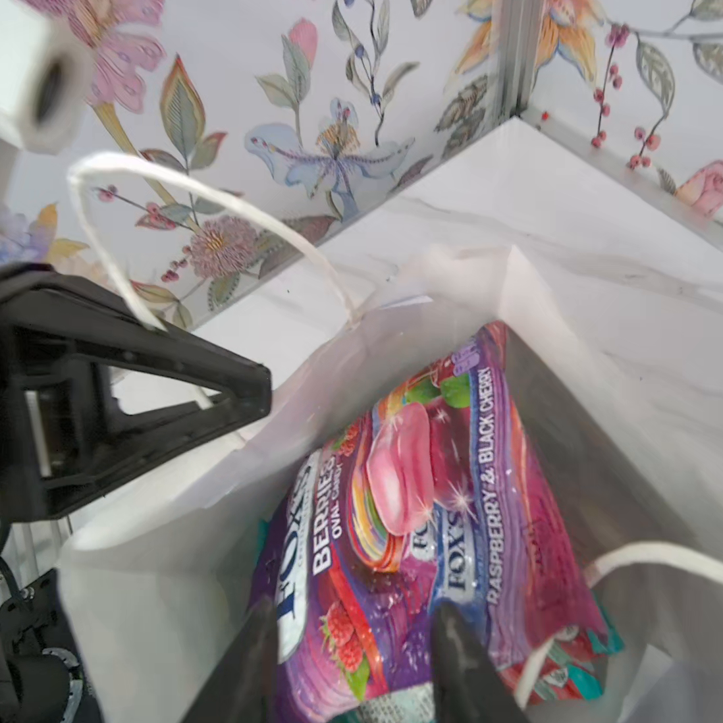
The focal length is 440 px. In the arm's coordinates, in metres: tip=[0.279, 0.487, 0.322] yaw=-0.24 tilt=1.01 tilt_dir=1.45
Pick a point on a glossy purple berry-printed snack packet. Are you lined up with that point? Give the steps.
Glossy purple berry-printed snack packet: at (416, 517)
Where the gripper would land if it went straight down: (386, 635)
Offset right in the image ≈ 0.014 m
Offset up in the image ≈ 0.038 m
Image right, in the arm's axes = (cos(yaw), sin(yaw)) = (cos(-0.24), sin(-0.24)) = (0.971, -0.238)
Image up, in the arm's axes = (-sin(yaw), cos(yaw)) = (0.238, 0.971)
Move = offset right × image right + offset up × image up = 0.014 × (0.971, -0.238) + 0.038 × (0.238, 0.971) = (0.023, 0.034) m
Goal = tip + move = (0.279, 0.487) + (0.023, 0.034) = (0.302, 0.521) m
Length of the move = √(0.023² + 0.034²) = 0.041 m
Lined up (within 0.02 m)? 0.041 ≥ 0.02, so no
